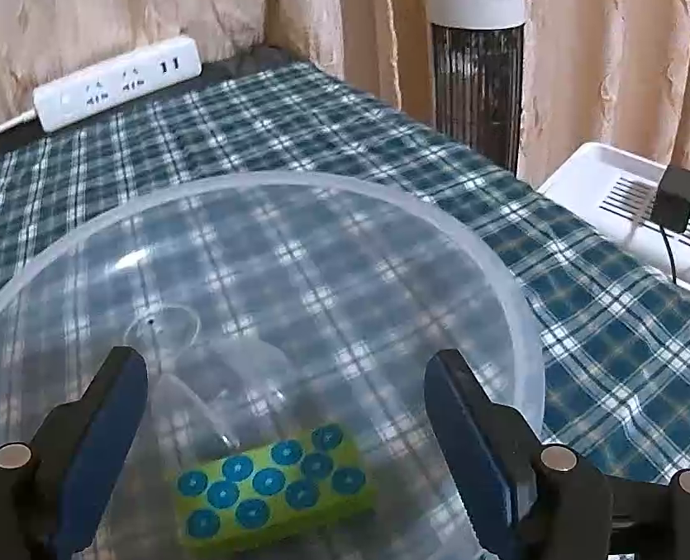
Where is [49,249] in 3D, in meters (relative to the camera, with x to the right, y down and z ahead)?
(-0.143, -0.012, 0.220)

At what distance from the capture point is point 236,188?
9.87 inches

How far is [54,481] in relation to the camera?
0.067 m

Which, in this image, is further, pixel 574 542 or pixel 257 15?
pixel 257 15

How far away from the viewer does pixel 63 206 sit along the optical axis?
0.319 meters

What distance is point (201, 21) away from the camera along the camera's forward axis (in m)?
0.493

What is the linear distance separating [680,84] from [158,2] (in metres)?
0.903

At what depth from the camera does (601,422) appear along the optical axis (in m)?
0.164

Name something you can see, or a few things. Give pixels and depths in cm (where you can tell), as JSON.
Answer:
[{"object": "white tower appliance", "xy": [473, 34], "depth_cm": 49.8}, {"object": "clear plastic bowl", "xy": [35, 323]}, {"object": "white power strip", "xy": [117, 92], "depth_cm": 46.5}]

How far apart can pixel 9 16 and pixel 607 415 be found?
0.581 m

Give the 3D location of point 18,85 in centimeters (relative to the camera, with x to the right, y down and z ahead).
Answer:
(-34.8, -20.3, 43.6)

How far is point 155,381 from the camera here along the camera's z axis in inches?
7.88

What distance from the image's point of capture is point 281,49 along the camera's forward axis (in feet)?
1.747

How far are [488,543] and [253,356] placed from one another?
0.146 m

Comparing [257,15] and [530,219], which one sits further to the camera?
[257,15]

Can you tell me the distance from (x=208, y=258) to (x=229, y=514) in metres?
0.150

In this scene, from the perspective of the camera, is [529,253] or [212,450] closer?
[212,450]

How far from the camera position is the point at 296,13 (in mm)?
481
